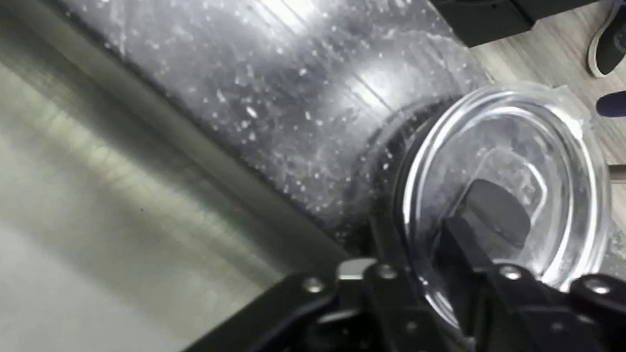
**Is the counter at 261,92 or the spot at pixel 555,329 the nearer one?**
spot at pixel 555,329

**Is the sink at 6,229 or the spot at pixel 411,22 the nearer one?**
spot at pixel 411,22

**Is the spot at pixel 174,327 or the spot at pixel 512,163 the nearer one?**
spot at pixel 512,163

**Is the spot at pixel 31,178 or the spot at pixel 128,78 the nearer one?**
spot at pixel 128,78

